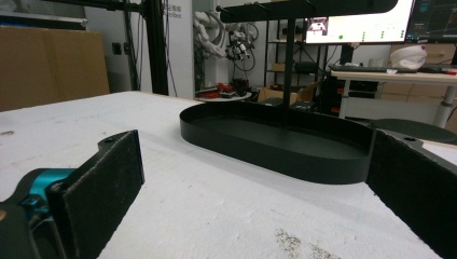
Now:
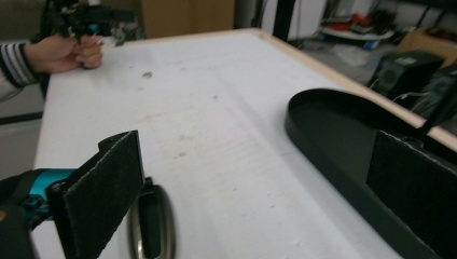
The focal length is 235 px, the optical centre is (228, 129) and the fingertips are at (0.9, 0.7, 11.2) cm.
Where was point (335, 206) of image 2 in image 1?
[246, 170]
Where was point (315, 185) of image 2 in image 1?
[223, 162]
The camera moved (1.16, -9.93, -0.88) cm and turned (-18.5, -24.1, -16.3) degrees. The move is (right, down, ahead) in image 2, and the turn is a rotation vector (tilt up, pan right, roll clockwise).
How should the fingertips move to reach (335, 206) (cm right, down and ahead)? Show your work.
Same point in image 1: (246, 170)
Lens distortion: small
Without the rotation = (246, 170) rotated by (18.5, 24.1, 16.3) degrees = (351, 113)
Parallax in y = 113 - 206 = -93 px
Pixels from centre = 113 - 129 = -16 px
Depth = (focal length × move down - pixels from centre × move ahead) / parallax = (235 × (-9.93) - (-16) × (-0.88)) / (-93) = (-2333.55 - 14.08) / (-93) = -2347.63 / (-93) = 25.2 cm
Right of the camera ≈ 11.6 cm
Down from the camera ≈ 8.4 cm
From the fingertips = (right, down, depth) - fingertips = (11.6, 8.4, 25.2) - (0.9, 0.7, 11.2) = (10.7, 7.7, 14.0) cm
If I closed now, would that point be between the fingertips? no
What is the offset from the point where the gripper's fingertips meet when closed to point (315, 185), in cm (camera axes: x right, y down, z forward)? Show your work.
Same point in image 1: (223, 162)
Lens distortion: small
Without the rotation = (223, 162) rotated by (18.5, 24.1, 16.3) degrees = (328, 97)
Parallax in y = 97 - 185 = -88 px
Pixels from centre = 97 - 129 = -32 px
Depth = (focal length × move down - pixels from centre × move ahead) / parallax = (235 × (-9.93) - (-32) × (-0.88)) / (-88) = (-2333.55 - 28.16) / (-88) = -2361.71 / (-88) = 26.8 cm
Right of the camera = (x - centre x) × depth / focal length = (315 - 228) × 26.8 / 235 = 9.9 cm
Down from the camera = (y - centre y) × depth / focal length = (185 - 129) × 26.8 / 235 = 6.4 cm
From the fingertips = (right, down, depth) - fingertips = (9.9, 6.4, 26.8) - (0.9, 0.7, 11.2) = (9.0, 5.7, 15.6) cm
If I closed now, would that point be between the fingertips? no
